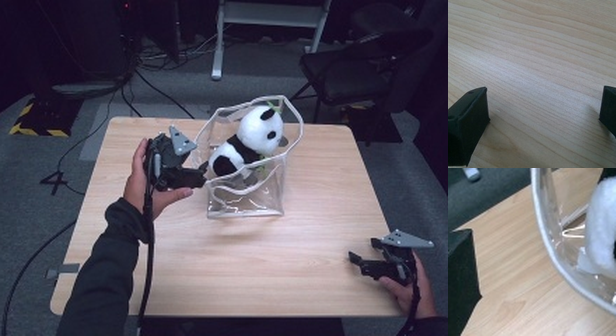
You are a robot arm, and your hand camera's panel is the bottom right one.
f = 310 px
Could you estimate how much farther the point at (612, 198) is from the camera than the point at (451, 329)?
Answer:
142 mm
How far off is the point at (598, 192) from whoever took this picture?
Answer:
251 mm
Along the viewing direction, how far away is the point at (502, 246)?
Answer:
426 mm
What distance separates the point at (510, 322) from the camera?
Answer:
349 mm
